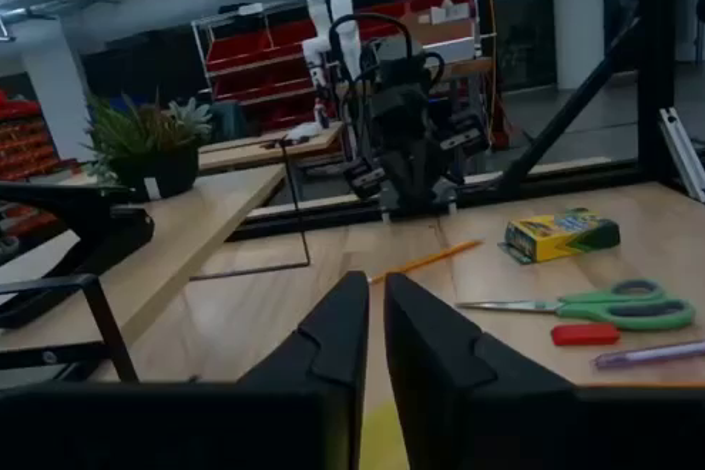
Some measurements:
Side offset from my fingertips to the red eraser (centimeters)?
Right: 19.7 centimetres.
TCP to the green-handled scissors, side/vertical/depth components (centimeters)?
Right: 24.1 centimetres / down: 14.9 centimetres / forward: 24.8 centimetres.
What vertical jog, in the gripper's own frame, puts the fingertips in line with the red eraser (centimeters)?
Down: 15.8 centimetres.
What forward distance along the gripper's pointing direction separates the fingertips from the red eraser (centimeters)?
21.9 centimetres.
